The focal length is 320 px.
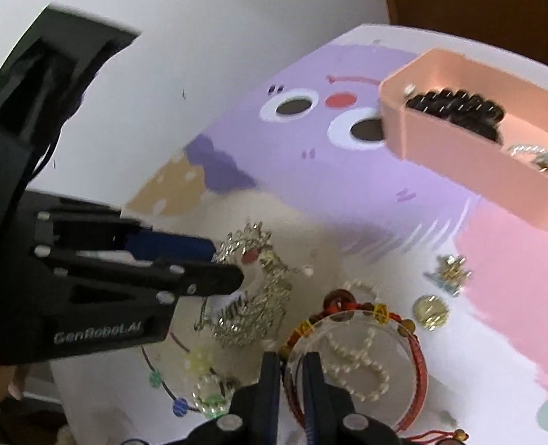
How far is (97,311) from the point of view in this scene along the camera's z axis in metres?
0.085

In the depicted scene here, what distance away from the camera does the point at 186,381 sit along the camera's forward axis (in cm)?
17.6

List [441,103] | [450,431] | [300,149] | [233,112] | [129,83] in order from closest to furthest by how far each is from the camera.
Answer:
[450,431] < [441,103] < [300,149] < [233,112] < [129,83]

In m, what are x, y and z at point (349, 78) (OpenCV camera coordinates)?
(0.085, -0.174, 0.339)

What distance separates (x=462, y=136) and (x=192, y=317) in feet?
0.714

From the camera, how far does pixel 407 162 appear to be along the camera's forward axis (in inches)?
9.02

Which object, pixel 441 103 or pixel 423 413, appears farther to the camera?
pixel 441 103

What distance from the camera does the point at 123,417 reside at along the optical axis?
0.568 feet

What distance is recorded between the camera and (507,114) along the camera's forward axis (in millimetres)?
230

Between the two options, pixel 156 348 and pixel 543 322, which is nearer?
pixel 543 322

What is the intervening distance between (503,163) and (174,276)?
0.197m

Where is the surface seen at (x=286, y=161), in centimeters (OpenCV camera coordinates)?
(1.0, -5.4, 27.3)

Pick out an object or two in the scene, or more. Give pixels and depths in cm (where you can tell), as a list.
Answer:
- black bead bracelet (452,105)
- green bead bracelet (206,391)
- pearl strand (360,361)
- pink organizer tray (546,202): 14.2 cm
- red string bracelet (420,372)
- round gold brooch (430,310): 15.4 cm

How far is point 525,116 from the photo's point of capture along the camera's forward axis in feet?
0.704

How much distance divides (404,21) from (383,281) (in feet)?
5.095

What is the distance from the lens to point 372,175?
9.12 inches

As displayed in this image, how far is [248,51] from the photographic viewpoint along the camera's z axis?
2.821ft

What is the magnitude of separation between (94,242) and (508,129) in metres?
0.330
